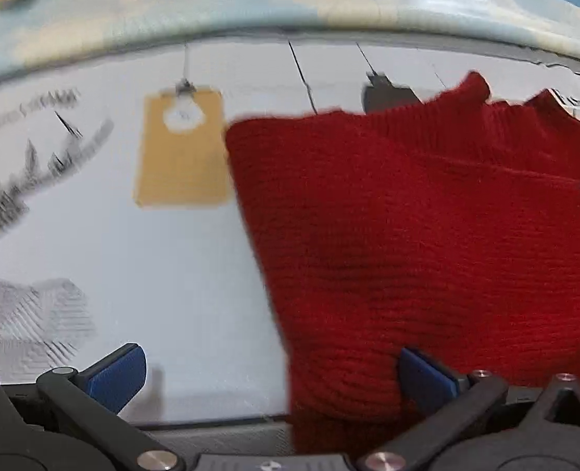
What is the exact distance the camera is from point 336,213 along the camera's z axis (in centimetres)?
18.6

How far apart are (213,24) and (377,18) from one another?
0.565 ft

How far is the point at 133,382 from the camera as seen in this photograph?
0.122m

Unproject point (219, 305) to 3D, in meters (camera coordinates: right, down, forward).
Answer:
(-0.035, 0.035, 0.190)

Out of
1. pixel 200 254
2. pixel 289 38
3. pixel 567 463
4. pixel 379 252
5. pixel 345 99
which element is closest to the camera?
pixel 567 463

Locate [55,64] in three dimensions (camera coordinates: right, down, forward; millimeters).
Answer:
(-227, -172, 304)

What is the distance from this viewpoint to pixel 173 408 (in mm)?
160

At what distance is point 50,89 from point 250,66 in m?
0.181

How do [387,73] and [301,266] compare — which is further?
[387,73]

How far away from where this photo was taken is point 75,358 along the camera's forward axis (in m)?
0.168

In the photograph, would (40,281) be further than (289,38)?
No

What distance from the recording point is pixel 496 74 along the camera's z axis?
1.132ft

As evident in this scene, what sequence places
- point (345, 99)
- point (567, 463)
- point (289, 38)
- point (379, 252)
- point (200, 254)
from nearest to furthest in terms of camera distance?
point (567, 463)
point (379, 252)
point (200, 254)
point (345, 99)
point (289, 38)

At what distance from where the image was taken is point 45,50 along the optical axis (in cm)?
30.8

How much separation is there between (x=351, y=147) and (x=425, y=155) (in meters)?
0.059

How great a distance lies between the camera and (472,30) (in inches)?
15.12

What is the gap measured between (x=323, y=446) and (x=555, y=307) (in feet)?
0.514

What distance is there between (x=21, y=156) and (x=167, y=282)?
0.168m

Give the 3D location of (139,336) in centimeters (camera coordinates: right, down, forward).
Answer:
(-7.4, 5.0, 17.8)

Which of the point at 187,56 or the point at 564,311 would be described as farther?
the point at 187,56

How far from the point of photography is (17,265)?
191 millimetres

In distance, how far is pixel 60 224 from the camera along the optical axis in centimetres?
20.9

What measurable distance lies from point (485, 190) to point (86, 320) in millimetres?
253
